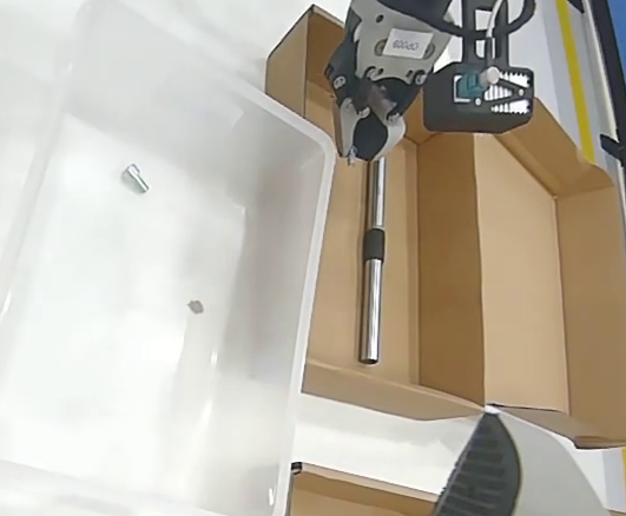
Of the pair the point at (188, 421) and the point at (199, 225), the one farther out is the point at (199, 225).
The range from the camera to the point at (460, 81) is 42.4 cm.
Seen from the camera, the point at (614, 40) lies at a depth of 176.3 cm.
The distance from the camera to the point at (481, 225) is 61.0 cm.
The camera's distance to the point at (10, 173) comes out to 36.6 cm.
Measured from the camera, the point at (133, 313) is 39.7 cm away.
